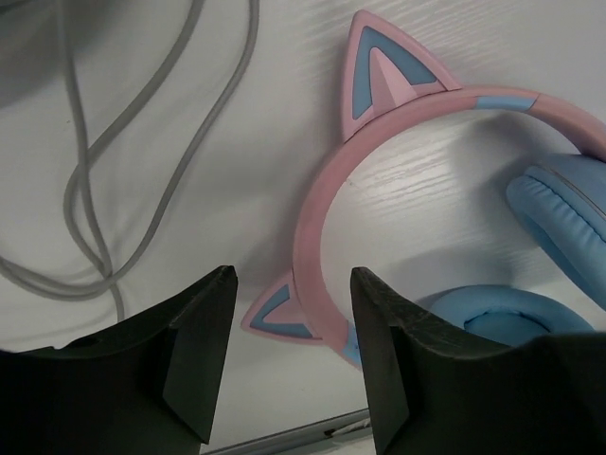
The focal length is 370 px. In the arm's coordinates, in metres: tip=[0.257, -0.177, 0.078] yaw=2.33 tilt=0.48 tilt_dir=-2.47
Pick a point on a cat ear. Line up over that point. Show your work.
Cat ear: pixel (276, 317)
Where the gripper would land: (289, 215)
Offset right in the picture ≈ -0.009 m
Offset up in the picture ≈ -0.053 m
Picture right, in the arm's axes = (cos(yaw), sin(yaw)) = (cos(2.33), sin(2.33)) = (-0.688, 0.725)
Picture up, in the arm's axes = (-sin(yaw), cos(yaw)) = (-0.725, -0.688)
Move = offset right × picture right + offset up × picture up = -0.009 × (-0.688, 0.725) + (-0.053) × (-0.725, -0.688) = (0.045, 0.030) m
Target = tip + move = (0.257, -0.177) + (0.045, 0.030) = (0.302, -0.147) m
Distance to move = √(0.045² + 0.030²) = 0.054 m
Lined up before the move (within 0.02 m)? 0.054 ≥ 0.02, so no
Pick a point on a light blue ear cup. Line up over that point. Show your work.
Light blue ear cup: pixel (506, 315)
Where the gripper would land: (289, 215)
Offset right in the picture ≈ 0.123 m
Offset up in the picture ≈ -0.055 m
Picture right, in the arm's axes = (cos(yaw), sin(yaw)) = (cos(2.33), sin(2.33)) = (-0.688, 0.725)
Picture up, in the arm's axes = (-sin(yaw), cos(yaw)) = (-0.725, -0.688)
Move = offset right × picture right + offset up × picture up = 0.123 × (-0.688, 0.725) + (-0.055) × (-0.725, -0.688) = (-0.045, 0.127) m
Target = tip + move = (0.257, -0.177) + (-0.045, 0.127) = (0.212, -0.050) m
Distance to move = √((-0.045)² + 0.127²) = 0.135 m
Lined up before the move (within 0.02 m)? 0.135 ≥ 0.02, so no
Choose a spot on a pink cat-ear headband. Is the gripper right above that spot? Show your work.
Pink cat-ear headband: pixel (399, 87)
Where the gripper would land: (289, 215)
Offset right in the picture ≈ 0.047 m
Offset up in the picture ≈ 0.068 m
Picture right, in the arm's axes = (cos(yaw), sin(yaw)) = (cos(2.33), sin(2.33)) = (-0.688, 0.725)
Picture up, in the arm's axes = (-sin(yaw), cos(yaw)) = (-0.725, -0.688)
Move = offset right × picture right + offset up × picture up = 0.047 × (-0.688, 0.725) + 0.068 × (-0.725, -0.688) = (-0.082, -0.013) m
Target = tip + move = (0.257, -0.177) + (-0.082, -0.013) = (0.175, -0.190) m
Distance to move = √((-0.082)² + (-0.013)²) = 0.083 m
Lined up (within 0.02 m)? 0.083 ≥ 0.02, so no
